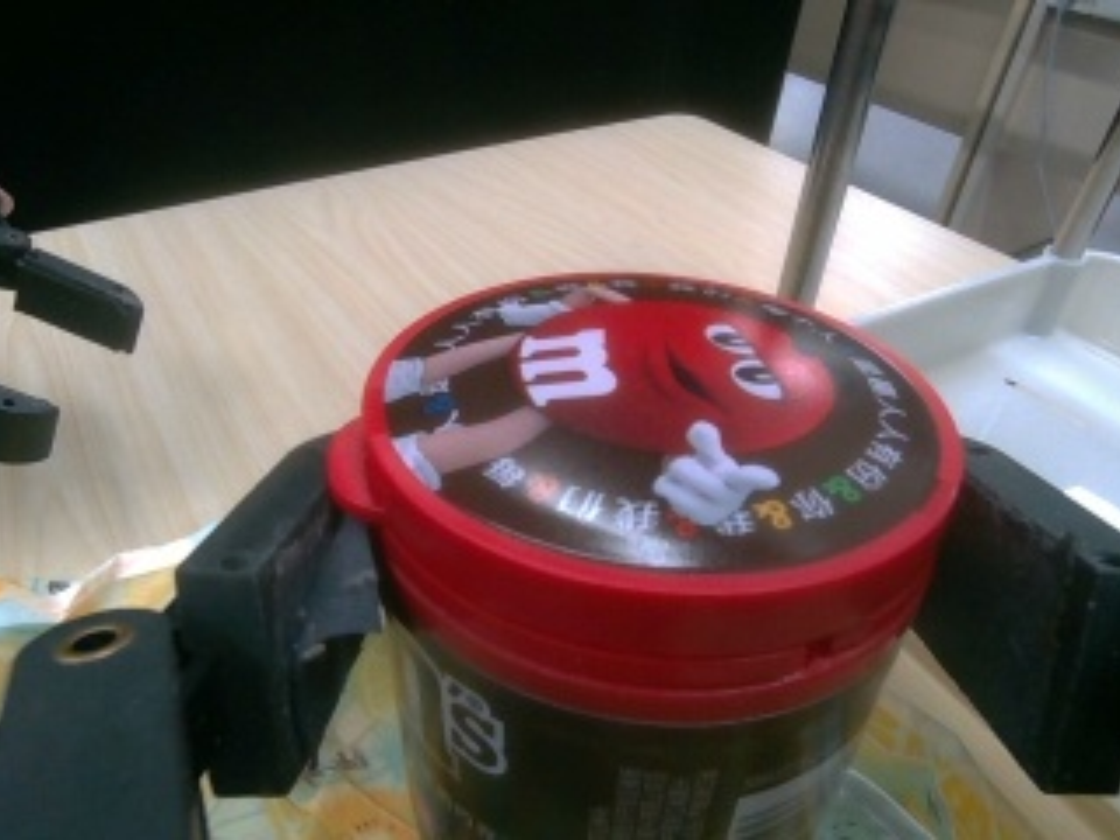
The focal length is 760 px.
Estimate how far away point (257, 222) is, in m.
0.47
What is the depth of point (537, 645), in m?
0.06
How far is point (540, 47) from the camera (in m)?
0.96
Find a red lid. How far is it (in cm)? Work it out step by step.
Location: (645, 463)
Opposite edges: (366, 397), (924, 583)
Size in the image = sqrt((924 - 366)^2 + (583 - 397)^2) = 588 px
Actual size ≈ 5.8 cm
Distance from the camera = focal length * actual size / size in the image = 760 * 5.8 / 588 = 7.5 cm
